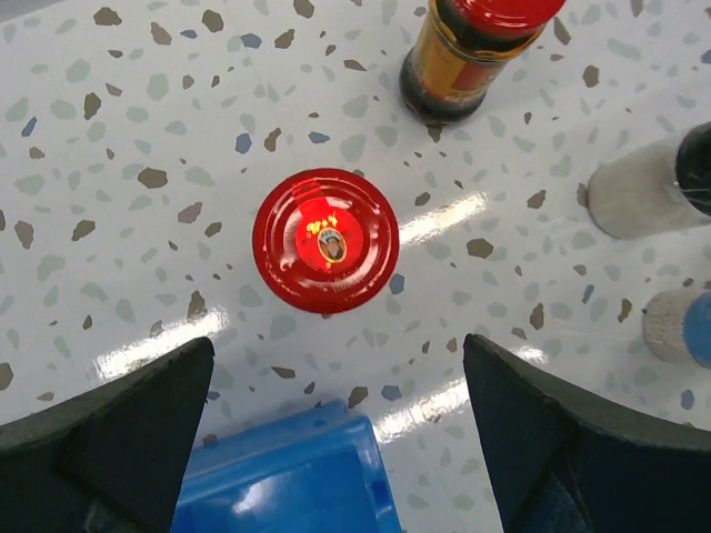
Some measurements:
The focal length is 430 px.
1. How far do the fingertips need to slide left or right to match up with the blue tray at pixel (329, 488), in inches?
left: 0.5 in
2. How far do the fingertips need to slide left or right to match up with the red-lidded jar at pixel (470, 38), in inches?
right: 2.6 in
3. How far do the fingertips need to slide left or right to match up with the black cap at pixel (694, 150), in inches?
right: 8.0 in
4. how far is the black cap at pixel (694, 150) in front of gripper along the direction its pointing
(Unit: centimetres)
13.6 cm
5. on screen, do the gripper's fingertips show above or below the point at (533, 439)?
above
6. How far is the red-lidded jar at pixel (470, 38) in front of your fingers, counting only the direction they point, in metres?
0.162 m
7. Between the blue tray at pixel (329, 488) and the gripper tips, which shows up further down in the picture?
the blue tray at pixel (329, 488)
